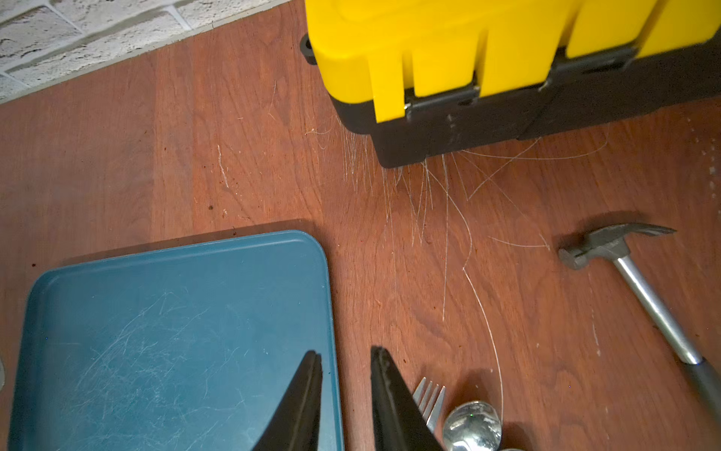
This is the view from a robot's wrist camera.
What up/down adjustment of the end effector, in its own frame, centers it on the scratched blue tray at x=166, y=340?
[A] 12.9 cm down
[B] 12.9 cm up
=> [A] 12.9 cm down
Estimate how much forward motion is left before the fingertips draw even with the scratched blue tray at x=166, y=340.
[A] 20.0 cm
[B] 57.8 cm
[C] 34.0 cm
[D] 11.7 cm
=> [D] 11.7 cm
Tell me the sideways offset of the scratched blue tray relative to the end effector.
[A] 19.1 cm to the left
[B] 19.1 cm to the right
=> [A] 19.1 cm to the left
